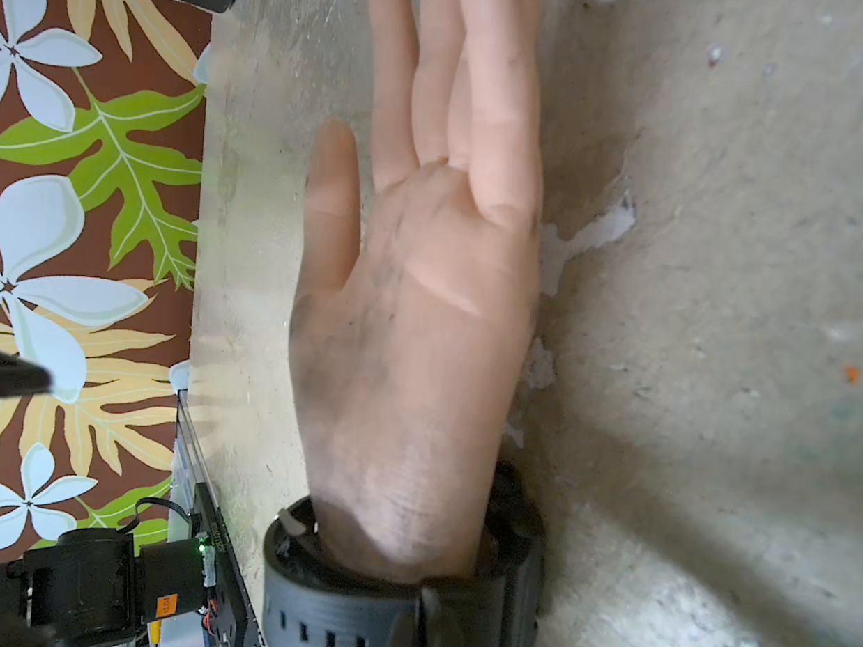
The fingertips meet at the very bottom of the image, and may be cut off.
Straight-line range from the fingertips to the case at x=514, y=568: 2.9 centimeters.
